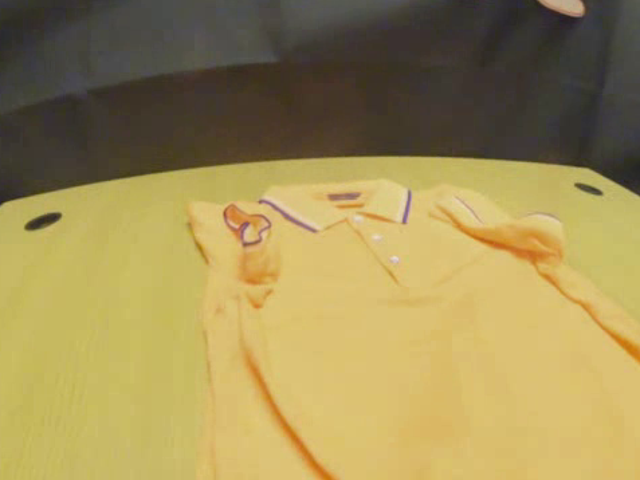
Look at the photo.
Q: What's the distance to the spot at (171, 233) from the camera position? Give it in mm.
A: Maybe 458 millimeters.
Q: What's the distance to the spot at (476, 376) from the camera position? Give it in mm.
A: Maybe 247 millimeters.
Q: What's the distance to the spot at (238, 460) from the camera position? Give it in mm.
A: Maybe 191 millimeters.
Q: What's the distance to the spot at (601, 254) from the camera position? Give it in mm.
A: Maybe 422 millimeters.
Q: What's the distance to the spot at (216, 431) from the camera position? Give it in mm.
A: Maybe 210 millimeters.
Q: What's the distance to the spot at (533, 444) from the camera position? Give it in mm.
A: Maybe 193 millimeters.
